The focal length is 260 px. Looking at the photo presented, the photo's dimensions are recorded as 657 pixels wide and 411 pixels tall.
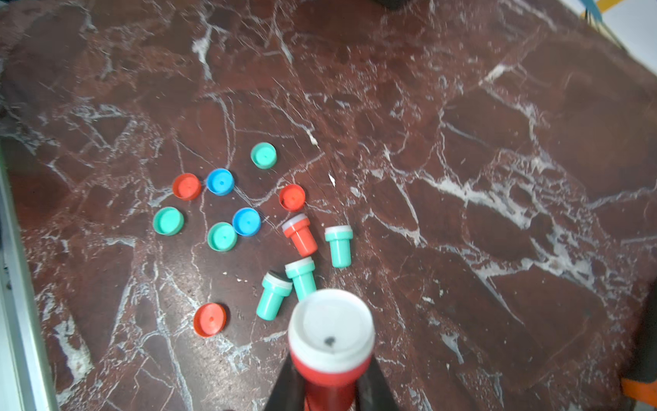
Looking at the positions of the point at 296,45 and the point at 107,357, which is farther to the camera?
the point at 296,45

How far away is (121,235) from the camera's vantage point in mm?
262

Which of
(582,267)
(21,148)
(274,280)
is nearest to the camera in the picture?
(274,280)

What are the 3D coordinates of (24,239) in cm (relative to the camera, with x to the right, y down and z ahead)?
(-30.7, 3.2, 26.1)

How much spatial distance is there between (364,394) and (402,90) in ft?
1.027

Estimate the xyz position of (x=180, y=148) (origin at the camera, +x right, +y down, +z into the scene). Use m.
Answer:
(-0.167, -0.060, 0.293)

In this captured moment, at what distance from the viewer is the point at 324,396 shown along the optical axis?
0.254 ft

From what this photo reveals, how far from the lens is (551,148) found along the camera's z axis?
0.288 meters

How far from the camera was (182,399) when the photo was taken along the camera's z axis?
21.6cm

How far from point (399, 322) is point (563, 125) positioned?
0.931ft

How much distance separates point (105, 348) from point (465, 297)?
0.327m

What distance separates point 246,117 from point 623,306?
1.365ft

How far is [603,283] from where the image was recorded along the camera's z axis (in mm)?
242

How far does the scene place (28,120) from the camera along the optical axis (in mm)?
307

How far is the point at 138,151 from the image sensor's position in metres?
0.292

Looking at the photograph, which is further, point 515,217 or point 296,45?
point 296,45

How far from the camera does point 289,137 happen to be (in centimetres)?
29.6

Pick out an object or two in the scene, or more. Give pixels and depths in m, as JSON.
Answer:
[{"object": "red stamp", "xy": [330, 332], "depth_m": 0.075}]
